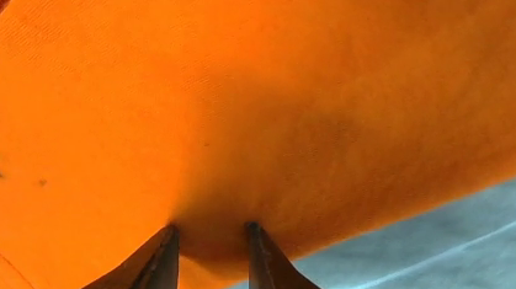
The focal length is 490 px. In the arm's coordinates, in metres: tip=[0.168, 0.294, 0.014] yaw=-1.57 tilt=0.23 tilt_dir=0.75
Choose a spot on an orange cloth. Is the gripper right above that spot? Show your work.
Orange cloth: at (69, 70)
Spot straight below the gripper: (211, 239)
Error right in the image ≈ -0.034 m
Error up in the image ≈ 0.054 m
Image right, in the arm's axes = (cos(yaw), sin(yaw)) = (cos(-1.57), sin(-1.57)) = (0.001, -1.000)
Image up, in the arm's axes = (-sin(yaw), cos(yaw)) = (1.000, 0.001)
Move = error right * image right + error up * image up = -0.034 * (0.001, -1.000) + 0.054 * (1.000, 0.001) = (0.054, 0.034) m
Target = tip + move = (0.168, 0.294) + (0.054, 0.034) = (0.222, 0.328) m
Length of the move = sqrt(0.054^2 + 0.034^2) = 0.064 m
Lined up (within 0.02 m)? 0.064 >= 0.02, so no
